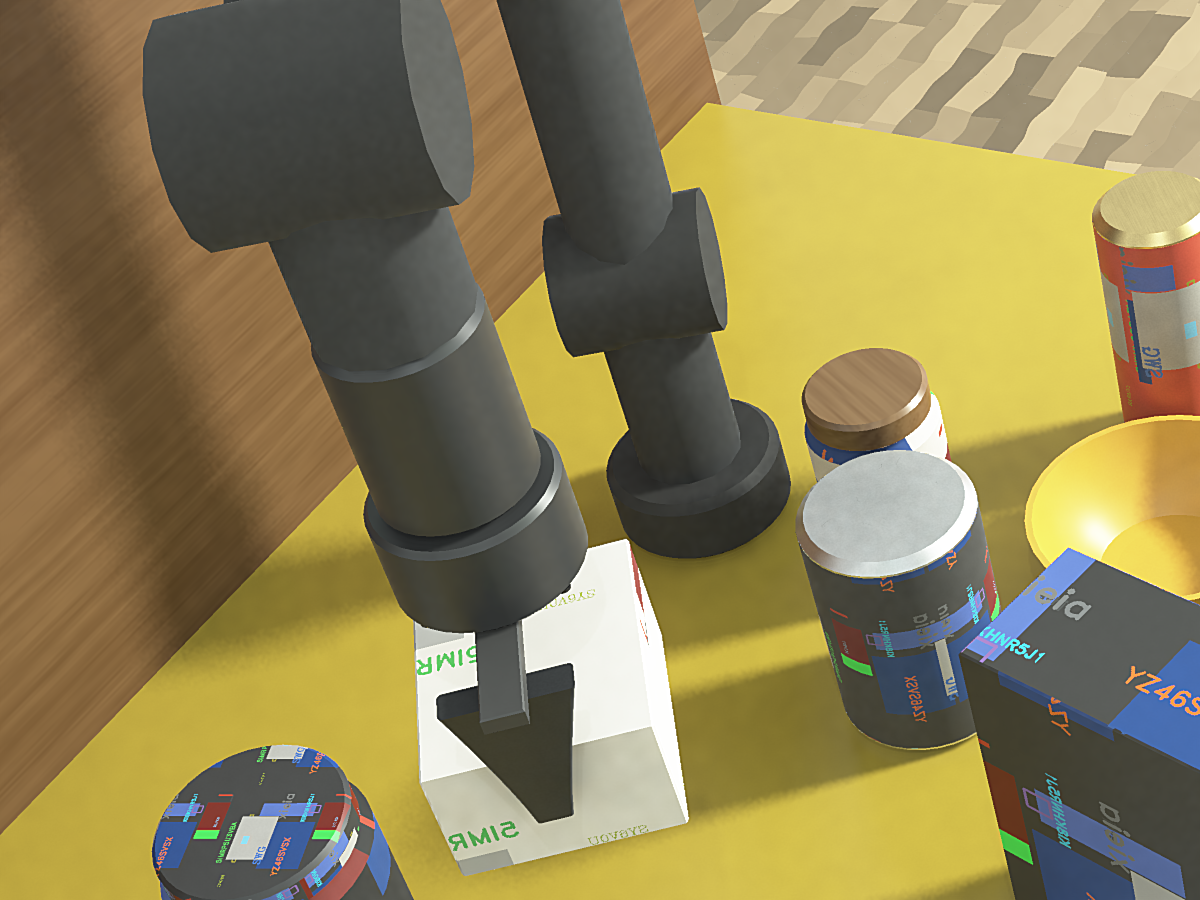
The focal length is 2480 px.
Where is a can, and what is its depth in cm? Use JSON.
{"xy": [899, 591], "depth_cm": 97.9}
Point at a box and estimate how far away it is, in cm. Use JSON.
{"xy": [606, 724], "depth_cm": 75.3}
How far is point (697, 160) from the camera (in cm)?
142.5
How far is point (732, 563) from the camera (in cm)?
116.0
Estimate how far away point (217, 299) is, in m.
1.184
